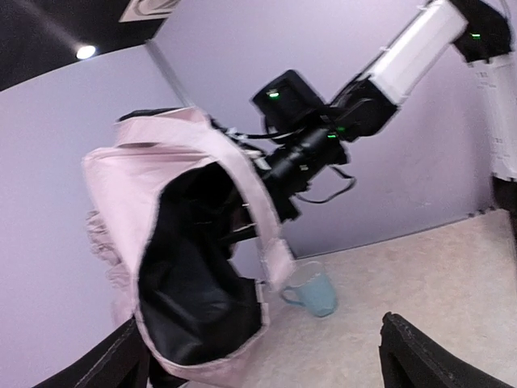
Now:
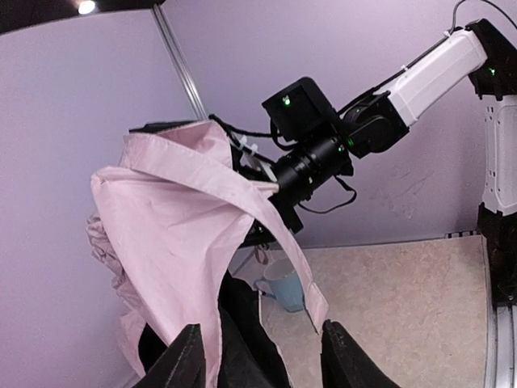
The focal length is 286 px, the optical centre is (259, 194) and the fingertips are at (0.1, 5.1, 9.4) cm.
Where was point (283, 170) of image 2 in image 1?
[277, 161]
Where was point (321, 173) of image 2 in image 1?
[316, 161]
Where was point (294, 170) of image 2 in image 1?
[287, 160]
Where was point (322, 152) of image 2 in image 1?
[314, 140]
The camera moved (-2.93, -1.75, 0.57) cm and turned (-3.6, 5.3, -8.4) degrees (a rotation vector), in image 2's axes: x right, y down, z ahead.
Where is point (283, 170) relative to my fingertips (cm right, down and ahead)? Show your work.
Same point in image 1: (277, 161)
Lens distortion: small
With the camera's turn undone = (277, 161) rotated by (3.6, -5.3, 8.4) degrees = (257, 144)
Disparity in x = 257 - 283 = -26 px
Pixels from centre = 257 - 259 = -2 px
Depth = (focal length * move right - pixels from centre * move ahead) / disparity = (286 * (-2.93) - (-2) * 0.57) / (-26) = (-837.98 - (-1.14)) / (-26) = -836.84 / (-26) = 32.2 cm
Right of the camera = (x - centre x) * depth / focal length = (283 - 259) * 32.2 / 286 = 2.7 cm
Down from the camera = (y - centre y) * depth / focal length = (170 - 194) * 32.2 / 286 = -2.7 cm
Offset = (right, down, depth) - fingertips = (2.7, -2.7, 32.2) - (0.1, 5.1, 9.4) = (2.6, -7.8, 22.8) cm
Between the fingers? no
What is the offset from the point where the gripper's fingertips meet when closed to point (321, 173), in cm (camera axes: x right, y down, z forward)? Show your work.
Same point in image 1: (316, 161)
Lens distortion: small
With the camera's turn undone = (316, 161) rotated by (3.6, -5.3, 8.4) degrees = (295, 150)
Disparity in x = 295 - 321 = -26 px
Pixels from centre = 295 - 259 = 36 px
Depth = (focal length * move right - pixels from centre * move ahead) / disparity = (286 * (-2.93) - 36 * 0.57) / (-26) = (-837.98 - 20.52) / (-26) = -858.5 / (-26) = 33.0 cm
Right of the camera ≈ 7.4 cm
Down from the camera ≈ -2.5 cm
Offset = (right, down, depth) - fingertips = (7.4, -2.5, 33.0) - (0.1, 5.1, 9.4) = (7.3, -7.6, 23.6) cm
Between the fingers? no
